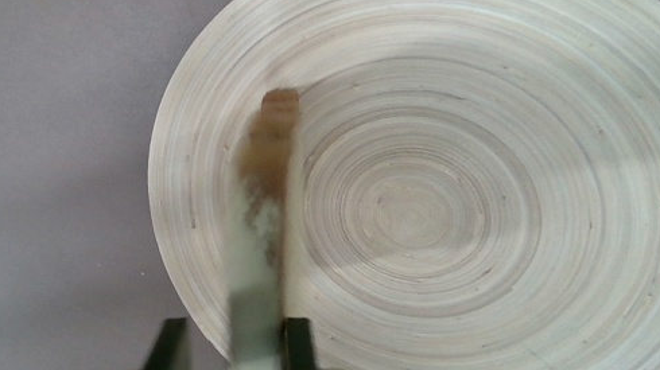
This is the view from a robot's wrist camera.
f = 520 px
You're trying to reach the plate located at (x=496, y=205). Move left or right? Right.
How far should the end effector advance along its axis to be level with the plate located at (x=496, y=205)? Around 10.4 cm.
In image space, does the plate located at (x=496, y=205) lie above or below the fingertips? Above.
